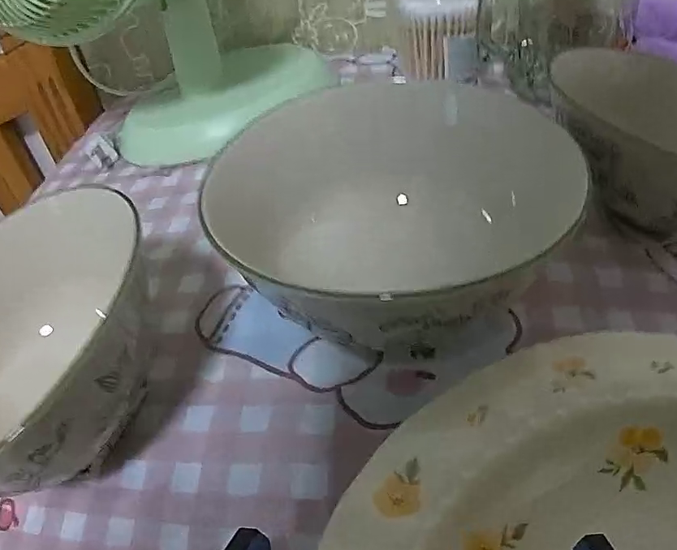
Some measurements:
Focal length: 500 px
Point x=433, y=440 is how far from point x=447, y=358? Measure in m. 0.061 m
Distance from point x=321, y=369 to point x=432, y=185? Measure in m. 0.085 m
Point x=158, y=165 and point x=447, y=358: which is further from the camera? Point x=158, y=165
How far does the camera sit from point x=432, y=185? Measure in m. 0.199 m
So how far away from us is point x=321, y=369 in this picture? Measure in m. 0.188 m
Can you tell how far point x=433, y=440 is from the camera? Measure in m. 0.125 m
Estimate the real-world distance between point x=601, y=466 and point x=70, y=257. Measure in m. 0.206 m
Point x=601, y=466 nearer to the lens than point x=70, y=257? Yes
